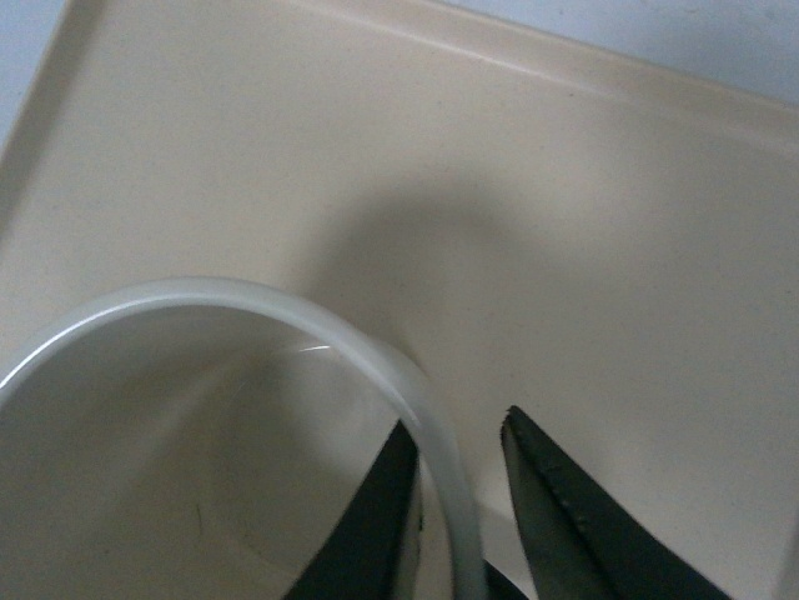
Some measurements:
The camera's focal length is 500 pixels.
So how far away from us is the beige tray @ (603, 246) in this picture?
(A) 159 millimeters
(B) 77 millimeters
A
